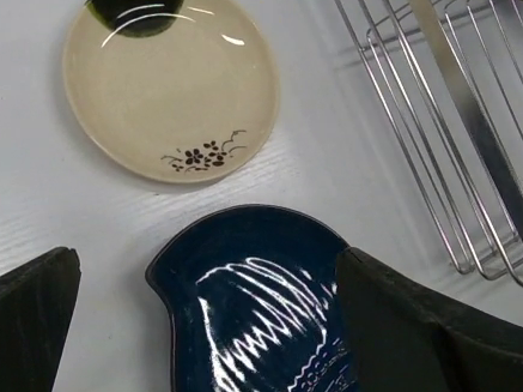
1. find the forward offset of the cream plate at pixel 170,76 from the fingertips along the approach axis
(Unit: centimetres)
19.6 cm
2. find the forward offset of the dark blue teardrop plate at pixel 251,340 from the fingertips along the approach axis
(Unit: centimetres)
3.9 cm
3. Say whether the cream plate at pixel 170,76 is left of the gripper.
yep
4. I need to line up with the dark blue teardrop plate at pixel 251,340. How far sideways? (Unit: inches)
right 0.9 in
